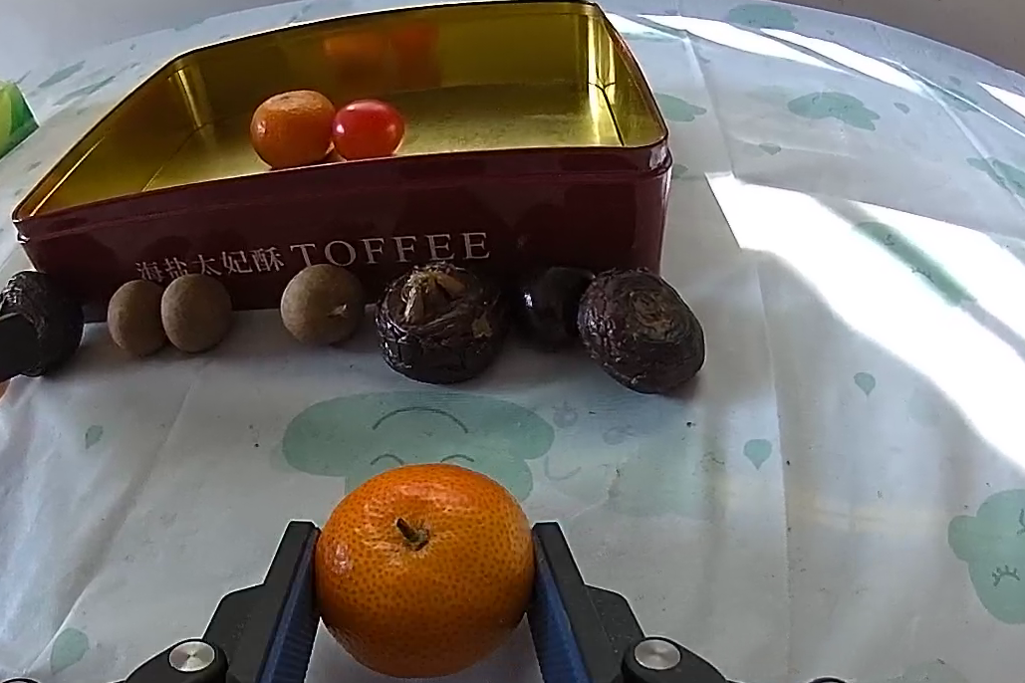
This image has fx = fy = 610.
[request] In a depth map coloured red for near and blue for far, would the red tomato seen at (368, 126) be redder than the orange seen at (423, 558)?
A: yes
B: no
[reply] B
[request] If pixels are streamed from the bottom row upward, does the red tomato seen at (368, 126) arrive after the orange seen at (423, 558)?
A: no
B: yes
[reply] B
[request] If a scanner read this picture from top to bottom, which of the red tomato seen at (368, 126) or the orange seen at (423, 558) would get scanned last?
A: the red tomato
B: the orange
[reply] B
